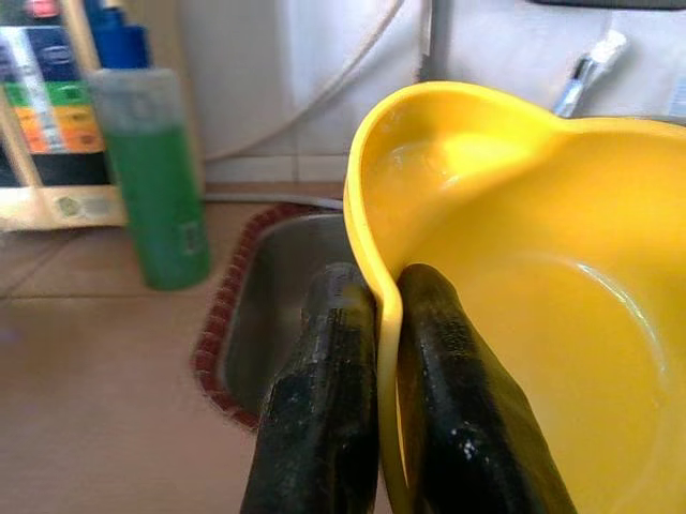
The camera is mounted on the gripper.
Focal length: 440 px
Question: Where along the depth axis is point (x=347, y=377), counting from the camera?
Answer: About 6.2 cm.

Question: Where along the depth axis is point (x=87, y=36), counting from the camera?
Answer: About 33.1 cm.

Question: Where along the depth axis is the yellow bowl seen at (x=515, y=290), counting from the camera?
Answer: About 13.3 cm.

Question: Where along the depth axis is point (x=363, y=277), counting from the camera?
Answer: About 8.1 cm.

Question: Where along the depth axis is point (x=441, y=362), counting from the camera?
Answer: About 6.3 cm.

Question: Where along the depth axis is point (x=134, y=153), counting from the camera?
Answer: About 30.4 cm.

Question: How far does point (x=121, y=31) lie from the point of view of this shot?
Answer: Approximately 28.3 cm.

